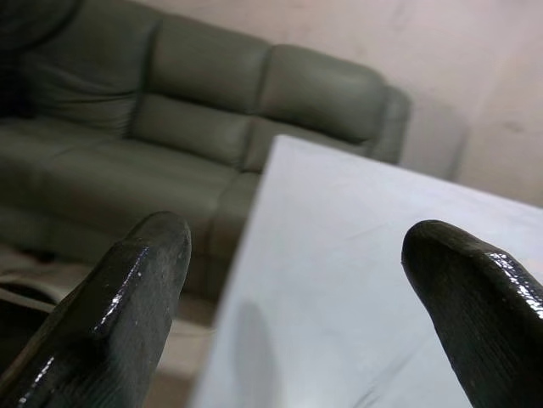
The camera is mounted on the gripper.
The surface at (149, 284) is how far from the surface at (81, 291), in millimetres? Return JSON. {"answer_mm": 13}
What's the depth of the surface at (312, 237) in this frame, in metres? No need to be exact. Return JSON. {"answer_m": 0.35}
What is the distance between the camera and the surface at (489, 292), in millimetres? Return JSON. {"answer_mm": 67}
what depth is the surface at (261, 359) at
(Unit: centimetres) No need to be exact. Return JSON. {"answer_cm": 19}
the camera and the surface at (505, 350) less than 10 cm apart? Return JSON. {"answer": true}
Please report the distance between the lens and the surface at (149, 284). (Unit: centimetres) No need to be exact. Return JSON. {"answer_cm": 7}
